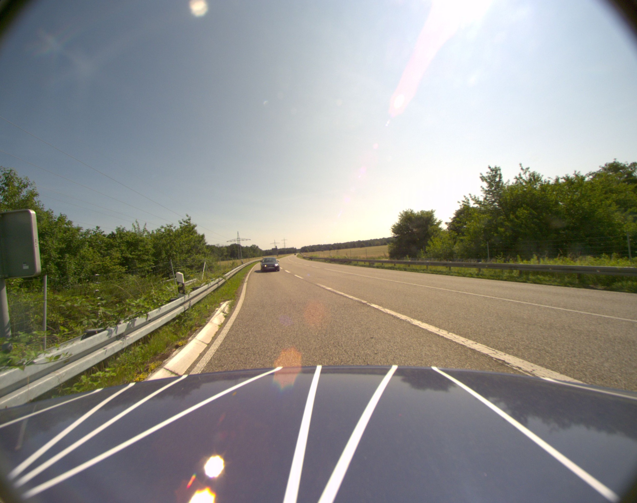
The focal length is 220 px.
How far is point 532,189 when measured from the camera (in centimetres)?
1926

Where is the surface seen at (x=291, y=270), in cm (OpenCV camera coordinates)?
(-293, 173, 2296)

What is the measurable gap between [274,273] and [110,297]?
13.3 metres

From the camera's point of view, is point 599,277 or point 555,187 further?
point 555,187

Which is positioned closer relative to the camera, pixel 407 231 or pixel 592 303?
pixel 592 303

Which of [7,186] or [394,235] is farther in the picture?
[394,235]

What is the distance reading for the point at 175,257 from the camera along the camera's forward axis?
18896 mm

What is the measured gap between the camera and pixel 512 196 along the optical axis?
689 inches

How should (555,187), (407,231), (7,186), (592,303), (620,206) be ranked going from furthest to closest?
1. (407,231)
2. (620,206)
3. (555,187)
4. (7,186)
5. (592,303)

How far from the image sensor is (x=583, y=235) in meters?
14.0

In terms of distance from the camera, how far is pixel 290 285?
40.0ft

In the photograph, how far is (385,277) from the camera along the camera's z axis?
15.4m

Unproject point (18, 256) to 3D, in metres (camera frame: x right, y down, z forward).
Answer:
(-3.32, 0.03, 2.46)

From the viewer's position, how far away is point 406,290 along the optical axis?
9.89 m

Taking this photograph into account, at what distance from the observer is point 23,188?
8472 millimetres

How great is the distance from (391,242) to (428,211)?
644 cm

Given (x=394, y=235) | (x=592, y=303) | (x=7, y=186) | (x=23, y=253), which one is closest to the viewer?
(x=23, y=253)

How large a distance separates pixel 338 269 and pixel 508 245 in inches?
546

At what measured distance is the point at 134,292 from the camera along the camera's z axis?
889 cm

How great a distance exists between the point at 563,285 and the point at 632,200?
55.3ft

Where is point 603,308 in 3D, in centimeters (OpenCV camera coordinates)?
(784, 150, 617)

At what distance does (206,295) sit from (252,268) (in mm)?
23965

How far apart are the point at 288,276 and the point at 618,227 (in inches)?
832
